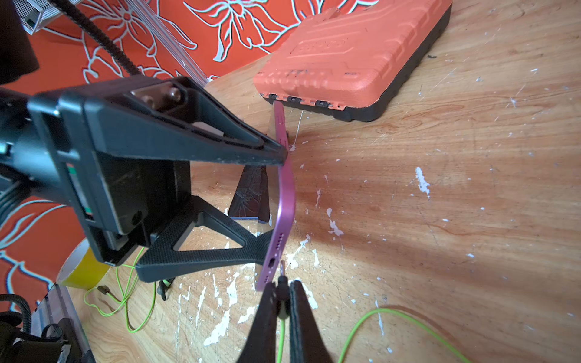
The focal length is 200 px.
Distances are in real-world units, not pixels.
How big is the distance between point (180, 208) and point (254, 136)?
0.097 metres

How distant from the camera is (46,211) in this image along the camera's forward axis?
1.680 ft

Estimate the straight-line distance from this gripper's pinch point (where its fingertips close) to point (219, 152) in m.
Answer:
0.069

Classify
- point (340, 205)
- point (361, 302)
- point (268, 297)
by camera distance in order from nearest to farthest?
point (268, 297) → point (361, 302) → point (340, 205)

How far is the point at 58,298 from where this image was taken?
46.3cm

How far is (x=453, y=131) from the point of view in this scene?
0.643 feet

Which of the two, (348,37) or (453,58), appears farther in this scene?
(348,37)

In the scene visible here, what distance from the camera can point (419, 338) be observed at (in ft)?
0.438

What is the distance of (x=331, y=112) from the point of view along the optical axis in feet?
0.948

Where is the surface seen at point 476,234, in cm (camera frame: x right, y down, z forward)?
(13.9, 3.9, 14.7)

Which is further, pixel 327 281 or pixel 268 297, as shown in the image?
pixel 327 281

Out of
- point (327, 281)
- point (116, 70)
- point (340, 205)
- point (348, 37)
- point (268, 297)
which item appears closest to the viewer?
point (268, 297)

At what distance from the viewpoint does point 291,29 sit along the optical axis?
560 mm

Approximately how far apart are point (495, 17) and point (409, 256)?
0.970 feet

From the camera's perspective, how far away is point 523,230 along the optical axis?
13.6 cm

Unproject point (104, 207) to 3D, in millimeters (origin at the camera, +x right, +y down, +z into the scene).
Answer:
(-95, 15, 107)

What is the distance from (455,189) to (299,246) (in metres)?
0.147

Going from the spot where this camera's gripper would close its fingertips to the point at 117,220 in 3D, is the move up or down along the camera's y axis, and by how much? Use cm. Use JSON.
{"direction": "up", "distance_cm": 2.8}

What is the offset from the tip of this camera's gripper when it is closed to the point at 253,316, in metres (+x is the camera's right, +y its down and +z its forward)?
(-0.032, 0.078, 0.106)

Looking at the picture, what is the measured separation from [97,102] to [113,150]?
1.9 centimetres

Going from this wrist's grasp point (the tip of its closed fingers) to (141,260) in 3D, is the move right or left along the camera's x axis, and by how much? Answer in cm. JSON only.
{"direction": "left", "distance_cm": 9.4}

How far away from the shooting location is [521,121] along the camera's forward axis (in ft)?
0.559

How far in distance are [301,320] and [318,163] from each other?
0.210 meters

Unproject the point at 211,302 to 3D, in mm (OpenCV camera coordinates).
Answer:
(-84, 136, 236)

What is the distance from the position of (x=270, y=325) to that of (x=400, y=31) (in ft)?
0.960

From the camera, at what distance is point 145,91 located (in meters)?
0.101

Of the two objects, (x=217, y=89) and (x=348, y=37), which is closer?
(x=348, y=37)
